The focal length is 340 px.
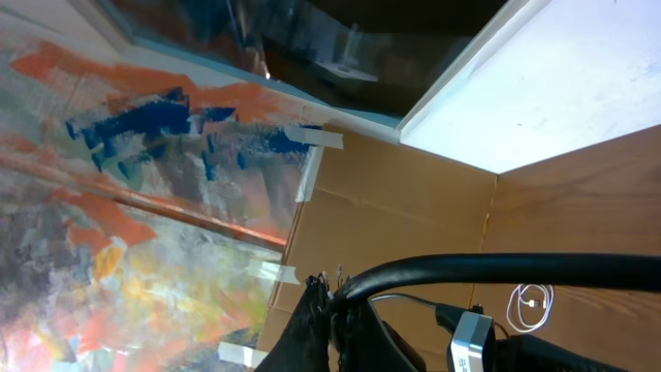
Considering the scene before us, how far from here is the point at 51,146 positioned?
40.79 inches

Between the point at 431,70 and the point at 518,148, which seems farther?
the point at 518,148

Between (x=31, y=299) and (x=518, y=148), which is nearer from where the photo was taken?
(x=518, y=148)

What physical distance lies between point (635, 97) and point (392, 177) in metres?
0.63

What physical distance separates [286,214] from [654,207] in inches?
33.52

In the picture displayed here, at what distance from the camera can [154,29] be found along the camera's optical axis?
1.08 metres

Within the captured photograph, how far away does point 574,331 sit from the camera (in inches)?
25.93

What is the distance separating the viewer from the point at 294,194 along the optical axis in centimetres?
107.4

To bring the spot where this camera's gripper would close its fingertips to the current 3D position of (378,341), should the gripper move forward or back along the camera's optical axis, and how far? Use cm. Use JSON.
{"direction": "back", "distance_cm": 3.0}

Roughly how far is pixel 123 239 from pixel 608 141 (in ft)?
4.23

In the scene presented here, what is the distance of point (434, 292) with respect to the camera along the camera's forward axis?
104.6 centimetres

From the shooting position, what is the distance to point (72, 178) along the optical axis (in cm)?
102.8

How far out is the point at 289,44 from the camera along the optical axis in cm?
88.1

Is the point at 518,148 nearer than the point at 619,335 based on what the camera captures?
No

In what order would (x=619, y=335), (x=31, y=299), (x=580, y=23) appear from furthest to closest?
(x=31, y=299) → (x=619, y=335) → (x=580, y=23)

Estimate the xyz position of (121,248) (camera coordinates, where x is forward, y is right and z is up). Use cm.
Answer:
(101.1, -62.6, -19.6)

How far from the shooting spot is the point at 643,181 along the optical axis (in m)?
0.61

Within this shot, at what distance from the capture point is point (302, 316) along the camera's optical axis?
76 mm

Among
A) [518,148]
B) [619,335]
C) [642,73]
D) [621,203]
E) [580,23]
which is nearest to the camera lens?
[580,23]

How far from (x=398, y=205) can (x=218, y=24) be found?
75.0 cm

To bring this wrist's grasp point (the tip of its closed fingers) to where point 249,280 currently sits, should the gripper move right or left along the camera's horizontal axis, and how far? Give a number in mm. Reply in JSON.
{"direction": "left", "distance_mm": 238}

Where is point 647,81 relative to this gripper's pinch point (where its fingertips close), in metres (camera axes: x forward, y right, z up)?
(0.430, 0.505, 0.197)

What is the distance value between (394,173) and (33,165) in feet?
3.71

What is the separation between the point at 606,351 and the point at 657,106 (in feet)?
1.43

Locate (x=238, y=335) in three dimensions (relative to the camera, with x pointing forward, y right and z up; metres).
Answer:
(1.003, -0.268, -0.455)

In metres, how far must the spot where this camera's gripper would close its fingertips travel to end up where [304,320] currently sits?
0.02

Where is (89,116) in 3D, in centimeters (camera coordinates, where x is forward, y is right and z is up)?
(105.8, -75.8, 21.6)
